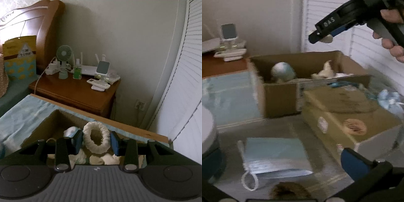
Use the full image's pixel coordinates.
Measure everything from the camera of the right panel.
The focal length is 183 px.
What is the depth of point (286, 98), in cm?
30.0
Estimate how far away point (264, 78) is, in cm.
40.7
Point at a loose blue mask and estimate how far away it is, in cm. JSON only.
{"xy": [390, 99], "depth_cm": 24.3}
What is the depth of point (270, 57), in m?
0.391
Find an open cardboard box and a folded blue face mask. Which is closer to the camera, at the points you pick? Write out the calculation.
Open cardboard box: pixel (283, 93), depth ~ 29.3 cm
Folded blue face mask: pixel (276, 158), depth ~ 21.2 cm
Comparison: 21.2 < 29.3
Closer to the camera: folded blue face mask
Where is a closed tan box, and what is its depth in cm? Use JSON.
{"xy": [347, 118], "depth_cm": 22.3}
